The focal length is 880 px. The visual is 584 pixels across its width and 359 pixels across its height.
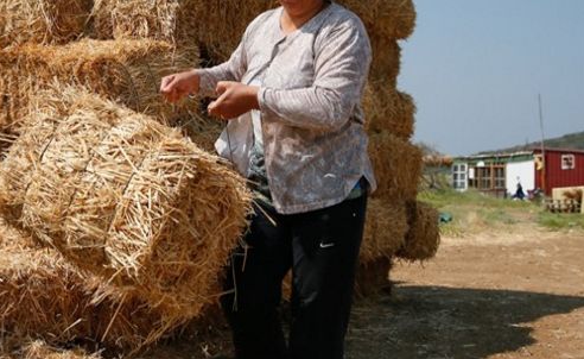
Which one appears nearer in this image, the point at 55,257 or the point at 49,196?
the point at 49,196

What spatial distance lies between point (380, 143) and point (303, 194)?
4569 millimetres

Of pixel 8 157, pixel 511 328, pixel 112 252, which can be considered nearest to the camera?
pixel 112 252

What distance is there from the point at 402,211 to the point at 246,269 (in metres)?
4.84

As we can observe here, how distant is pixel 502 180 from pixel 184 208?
4185cm

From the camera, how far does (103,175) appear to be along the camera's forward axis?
3.34m

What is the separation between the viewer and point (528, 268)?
37.8 ft

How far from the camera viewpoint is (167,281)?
3.21m

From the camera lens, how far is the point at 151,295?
10.5 feet

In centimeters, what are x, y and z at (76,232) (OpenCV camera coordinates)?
(-82, 20, 331)

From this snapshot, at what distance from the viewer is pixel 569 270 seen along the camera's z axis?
1130 centimetres

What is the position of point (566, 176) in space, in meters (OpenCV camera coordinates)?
(12.07, -0.11, 39.60)

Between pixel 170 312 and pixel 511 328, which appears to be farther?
pixel 511 328

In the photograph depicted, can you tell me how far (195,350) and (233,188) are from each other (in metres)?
2.67

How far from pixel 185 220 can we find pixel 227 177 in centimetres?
26

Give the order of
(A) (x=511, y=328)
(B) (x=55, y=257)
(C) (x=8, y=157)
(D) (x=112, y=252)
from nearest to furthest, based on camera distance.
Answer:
(D) (x=112, y=252) < (C) (x=8, y=157) < (B) (x=55, y=257) < (A) (x=511, y=328)

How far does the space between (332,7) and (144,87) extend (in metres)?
2.20

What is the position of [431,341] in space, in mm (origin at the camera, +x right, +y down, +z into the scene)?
(1038, 1208, 6597)

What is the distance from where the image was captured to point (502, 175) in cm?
4369

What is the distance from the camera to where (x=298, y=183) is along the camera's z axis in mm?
3466

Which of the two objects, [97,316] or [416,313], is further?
[416,313]

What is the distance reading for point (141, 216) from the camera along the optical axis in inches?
124

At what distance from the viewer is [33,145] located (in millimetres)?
3793
